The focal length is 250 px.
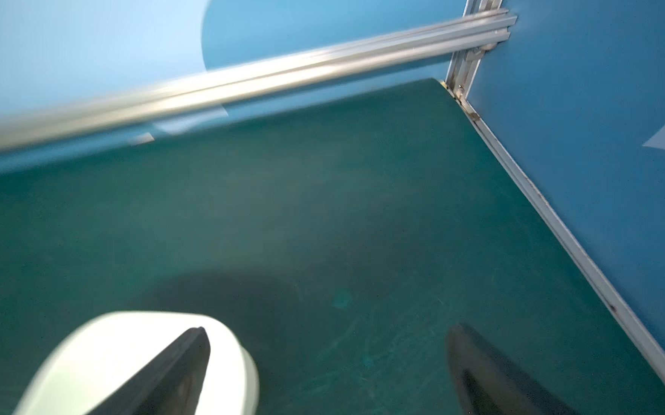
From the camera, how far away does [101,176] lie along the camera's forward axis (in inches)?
14.76

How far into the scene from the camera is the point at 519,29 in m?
0.346

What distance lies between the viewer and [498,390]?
0.242ft

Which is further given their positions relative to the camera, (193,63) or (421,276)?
(193,63)

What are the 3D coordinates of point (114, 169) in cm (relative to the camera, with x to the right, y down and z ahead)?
(-34.3, -5.6, 38.1)

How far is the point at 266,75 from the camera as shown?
377 mm

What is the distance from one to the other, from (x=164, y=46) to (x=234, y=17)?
0.382 feet

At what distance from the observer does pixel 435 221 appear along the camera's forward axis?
302mm

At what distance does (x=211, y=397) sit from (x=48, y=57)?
0.493 meters

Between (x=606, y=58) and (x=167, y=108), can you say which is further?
(x=167, y=108)

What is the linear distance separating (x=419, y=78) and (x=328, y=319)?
41.0 centimetres

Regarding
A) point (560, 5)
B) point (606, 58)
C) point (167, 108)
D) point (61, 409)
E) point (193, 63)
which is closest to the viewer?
point (61, 409)

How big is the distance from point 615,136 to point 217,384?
0.441 m

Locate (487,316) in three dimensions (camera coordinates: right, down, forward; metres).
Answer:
(0.146, 0.096, 0.248)

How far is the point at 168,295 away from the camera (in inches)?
10.74

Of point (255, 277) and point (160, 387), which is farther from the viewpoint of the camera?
point (255, 277)

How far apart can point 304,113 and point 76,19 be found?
32.7 cm

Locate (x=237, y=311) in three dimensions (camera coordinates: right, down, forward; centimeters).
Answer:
(-9.9, 10.1, 26.2)

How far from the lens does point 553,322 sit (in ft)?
0.797

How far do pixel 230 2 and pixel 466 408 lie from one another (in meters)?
0.454

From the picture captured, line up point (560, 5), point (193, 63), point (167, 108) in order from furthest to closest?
point (193, 63)
point (167, 108)
point (560, 5)

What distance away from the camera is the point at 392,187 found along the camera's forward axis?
1.087 ft

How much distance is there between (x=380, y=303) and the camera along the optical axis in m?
0.258
